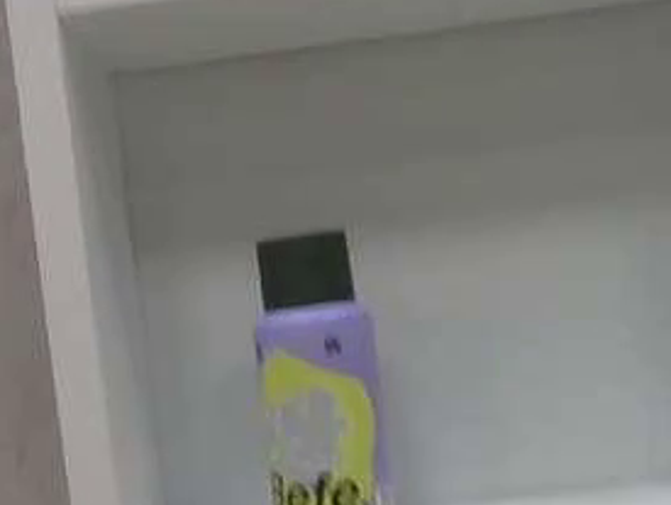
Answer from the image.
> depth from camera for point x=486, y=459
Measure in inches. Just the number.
16.7
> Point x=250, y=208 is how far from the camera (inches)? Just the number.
16.8
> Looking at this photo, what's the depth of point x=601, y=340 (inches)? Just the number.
16.8
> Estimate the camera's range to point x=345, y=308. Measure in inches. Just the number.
13.5
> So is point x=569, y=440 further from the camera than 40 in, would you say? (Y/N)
N.
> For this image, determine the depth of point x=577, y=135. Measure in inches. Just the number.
16.9
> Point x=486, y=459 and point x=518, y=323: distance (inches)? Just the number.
2.4
